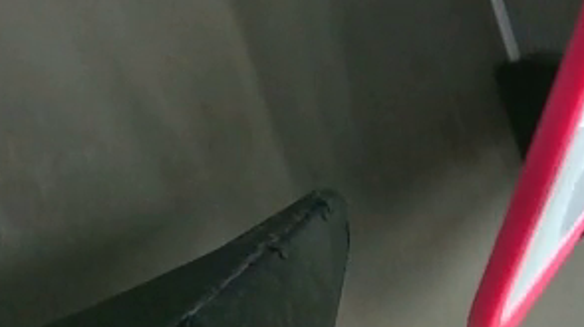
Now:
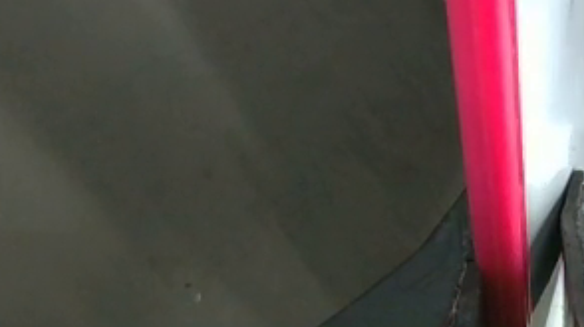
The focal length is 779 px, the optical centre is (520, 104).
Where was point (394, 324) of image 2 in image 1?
on the gripper
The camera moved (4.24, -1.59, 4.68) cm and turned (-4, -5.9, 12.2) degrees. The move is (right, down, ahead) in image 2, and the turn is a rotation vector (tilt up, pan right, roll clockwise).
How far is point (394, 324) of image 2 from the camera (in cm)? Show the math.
In image 1: it moves with the camera, so can't triangulate
Depth ~ 8.2 cm
